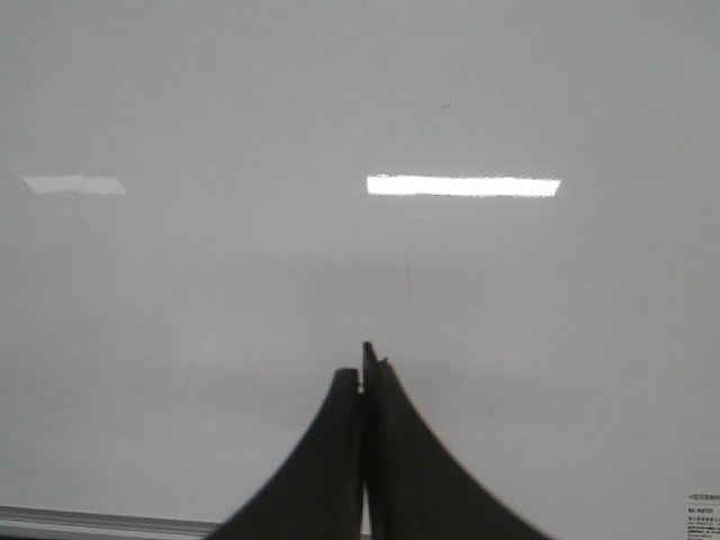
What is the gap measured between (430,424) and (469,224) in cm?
12.0

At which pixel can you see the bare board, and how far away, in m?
(226,282), 0.330 m

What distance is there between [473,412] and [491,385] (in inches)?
0.76

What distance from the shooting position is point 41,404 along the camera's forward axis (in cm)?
35.0

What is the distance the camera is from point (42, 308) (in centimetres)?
34.6

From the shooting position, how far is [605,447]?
0.318 m

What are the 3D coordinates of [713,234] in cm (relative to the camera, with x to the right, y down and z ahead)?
(18.9, -1.2, 29.6)

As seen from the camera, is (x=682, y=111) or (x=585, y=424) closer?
(x=682, y=111)

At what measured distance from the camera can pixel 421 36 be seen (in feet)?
0.999

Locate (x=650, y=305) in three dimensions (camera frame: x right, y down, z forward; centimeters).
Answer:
(16.1, 2.6, 30.5)

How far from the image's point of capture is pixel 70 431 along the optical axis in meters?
0.349

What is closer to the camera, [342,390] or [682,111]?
[342,390]

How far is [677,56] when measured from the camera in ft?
0.945

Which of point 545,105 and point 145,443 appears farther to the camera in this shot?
point 145,443

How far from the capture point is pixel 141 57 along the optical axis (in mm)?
327

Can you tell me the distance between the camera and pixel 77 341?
0.344 metres

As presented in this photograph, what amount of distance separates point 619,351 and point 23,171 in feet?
1.203

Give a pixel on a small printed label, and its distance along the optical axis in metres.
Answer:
(703, 504), 0.321 metres
